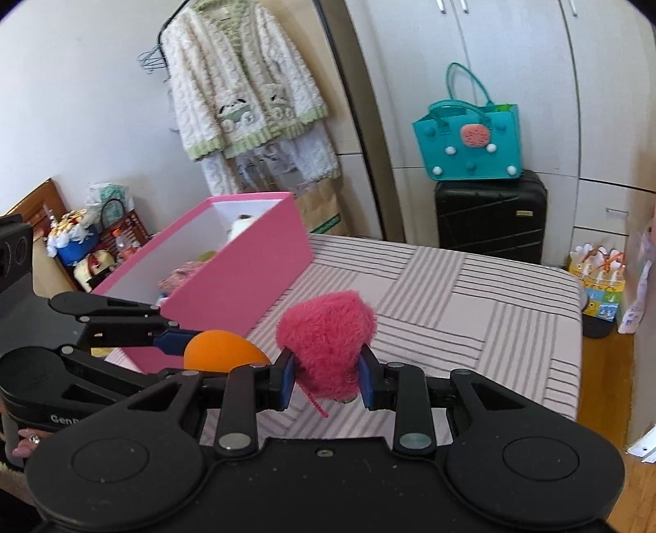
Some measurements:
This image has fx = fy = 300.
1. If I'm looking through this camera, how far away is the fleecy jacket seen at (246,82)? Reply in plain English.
It's 89.2 cm away.
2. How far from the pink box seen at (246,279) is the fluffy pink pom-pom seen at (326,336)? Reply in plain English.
Roughly 24.0 cm in a straight line.
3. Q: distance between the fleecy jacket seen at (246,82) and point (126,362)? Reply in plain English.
Looks like 98.0 cm.
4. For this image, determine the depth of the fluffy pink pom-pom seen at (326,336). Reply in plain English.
The camera is 13.8 cm from the fluffy pink pom-pom seen at (326,336).
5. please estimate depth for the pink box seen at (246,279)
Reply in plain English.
The pink box seen at (246,279) sits about 35.6 cm away.
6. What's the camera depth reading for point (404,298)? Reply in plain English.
34.6 cm, roughly.
